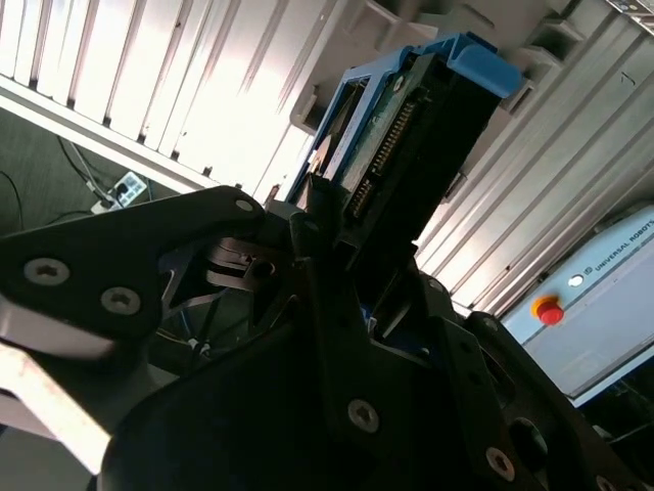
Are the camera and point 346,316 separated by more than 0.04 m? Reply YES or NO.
YES
